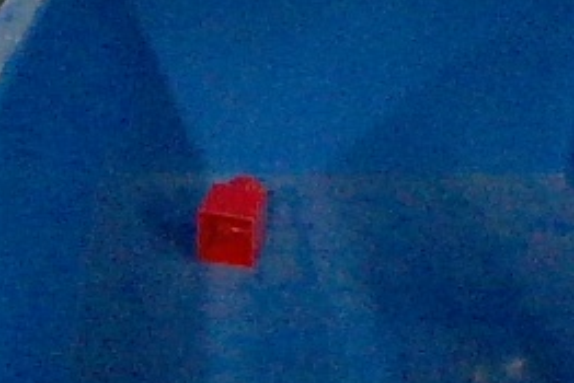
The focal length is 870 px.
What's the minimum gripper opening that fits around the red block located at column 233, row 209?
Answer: about 36 millimeters
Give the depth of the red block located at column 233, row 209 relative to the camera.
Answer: about 481 millimeters
